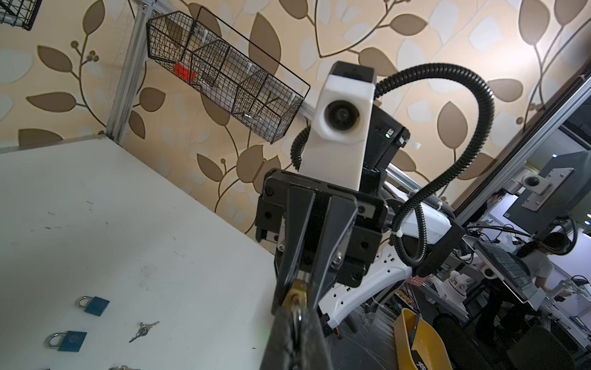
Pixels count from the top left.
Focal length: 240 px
[request] What is the depth value of the point at [42, 35] in centimeters? Number only.
[reply] 51.8
[request] How far is the point at [561, 15] from me, looking through this camera in centimeters? Number only.
[reply] 52.8
[request] Given the point at [297, 284] and the point at [142, 217], return the one closer to the camera.
[reply] point at [297, 284]
[request] Depth estimate for the point at [195, 13], please. (Unit: centimeters) Number only.
[reply] 67.7
[request] Does the point at [556, 168] fall at a range of less than 120cm from the camera? (yes/no)
[reply] yes
